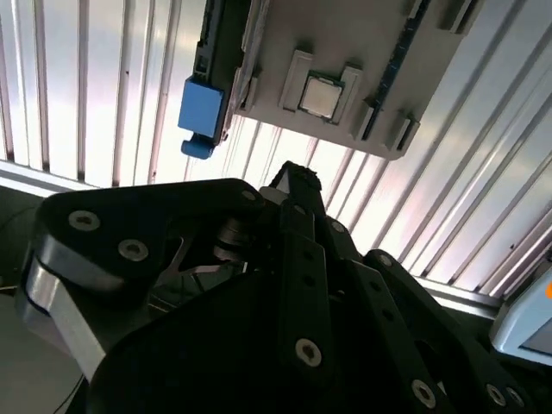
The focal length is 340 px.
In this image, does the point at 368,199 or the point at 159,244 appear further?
the point at 368,199

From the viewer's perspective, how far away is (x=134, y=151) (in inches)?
14.71

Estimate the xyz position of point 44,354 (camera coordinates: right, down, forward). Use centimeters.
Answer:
(-100.6, 65.0, 147.9)

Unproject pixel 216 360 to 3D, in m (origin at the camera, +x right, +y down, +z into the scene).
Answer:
(-0.011, 0.028, 0.063)

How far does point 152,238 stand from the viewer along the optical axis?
3.08 inches

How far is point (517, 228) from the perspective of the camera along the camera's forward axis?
0.401 meters

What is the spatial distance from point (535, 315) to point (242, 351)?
19.38 inches

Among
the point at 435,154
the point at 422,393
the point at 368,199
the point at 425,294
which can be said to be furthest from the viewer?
the point at 368,199

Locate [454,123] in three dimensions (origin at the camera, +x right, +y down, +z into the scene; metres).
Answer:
(0.180, -0.082, 0.341)

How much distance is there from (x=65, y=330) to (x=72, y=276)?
12 millimetres

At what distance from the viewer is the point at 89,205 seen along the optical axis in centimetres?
7.8

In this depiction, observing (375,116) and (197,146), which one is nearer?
(197,146)

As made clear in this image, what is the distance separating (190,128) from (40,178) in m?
0.305

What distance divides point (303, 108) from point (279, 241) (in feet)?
0.835

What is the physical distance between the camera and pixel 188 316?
0.225 feet

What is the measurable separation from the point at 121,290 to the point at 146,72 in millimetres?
315

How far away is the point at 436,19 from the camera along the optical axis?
0.943 feet

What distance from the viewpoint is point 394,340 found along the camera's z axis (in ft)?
0.250

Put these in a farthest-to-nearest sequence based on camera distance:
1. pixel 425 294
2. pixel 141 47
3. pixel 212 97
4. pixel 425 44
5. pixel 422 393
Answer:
pixel 141 47
pixel 425 44
pixel 212 97
pixel 425 294
pixel 422 393

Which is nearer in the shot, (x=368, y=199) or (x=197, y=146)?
(x=197, y=146)

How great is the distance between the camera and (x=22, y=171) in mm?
391

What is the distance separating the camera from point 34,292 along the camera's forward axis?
0.248 ft

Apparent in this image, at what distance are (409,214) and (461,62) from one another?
0.548ft
